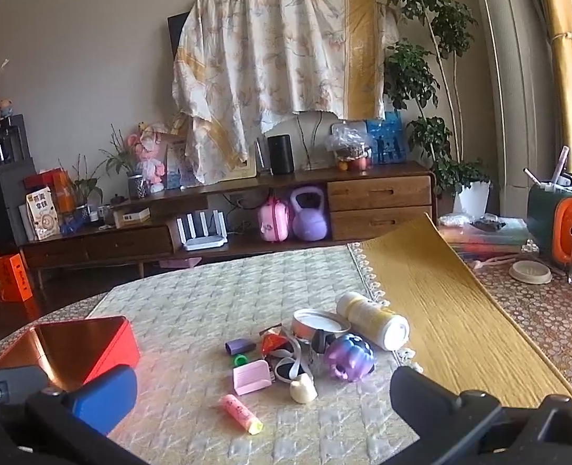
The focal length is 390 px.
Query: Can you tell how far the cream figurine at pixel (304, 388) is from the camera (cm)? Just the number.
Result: 38
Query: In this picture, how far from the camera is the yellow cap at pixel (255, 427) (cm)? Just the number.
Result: 35
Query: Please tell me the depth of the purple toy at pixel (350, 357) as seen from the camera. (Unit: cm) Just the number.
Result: 39
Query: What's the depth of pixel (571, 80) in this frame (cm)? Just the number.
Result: 125
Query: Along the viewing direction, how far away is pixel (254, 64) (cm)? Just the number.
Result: 190
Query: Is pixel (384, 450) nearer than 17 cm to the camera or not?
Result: No.
